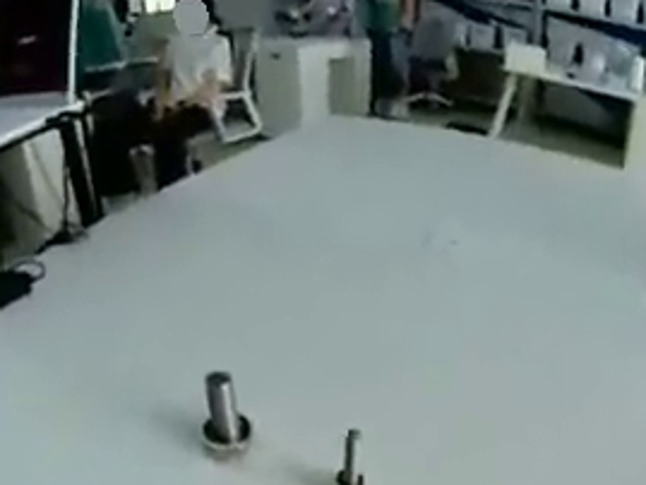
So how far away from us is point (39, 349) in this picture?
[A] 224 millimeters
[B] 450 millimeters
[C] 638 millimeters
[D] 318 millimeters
B
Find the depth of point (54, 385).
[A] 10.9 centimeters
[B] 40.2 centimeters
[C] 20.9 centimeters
B
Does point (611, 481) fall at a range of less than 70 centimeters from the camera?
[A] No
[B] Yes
B
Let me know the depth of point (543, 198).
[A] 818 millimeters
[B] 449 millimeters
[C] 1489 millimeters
A
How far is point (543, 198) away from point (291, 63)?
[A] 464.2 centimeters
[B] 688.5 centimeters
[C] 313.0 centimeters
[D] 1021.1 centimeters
C
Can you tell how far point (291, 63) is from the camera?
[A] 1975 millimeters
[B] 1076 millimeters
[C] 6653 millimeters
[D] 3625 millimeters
D
